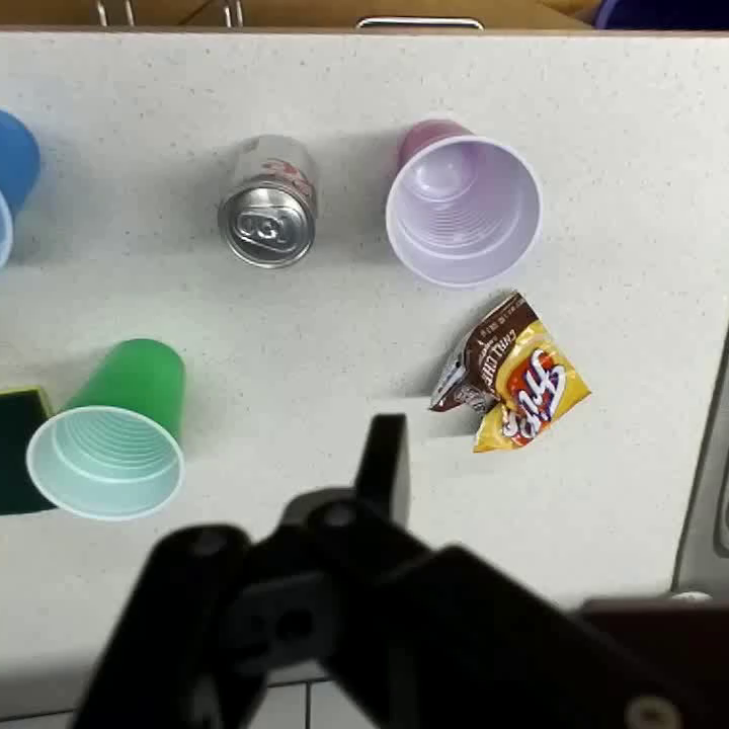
- width (the green cup): 12.5 cm
- width (the silver soda can): 4.9 cm
- the silver soda can vs the green cup nearer: the silver soda can
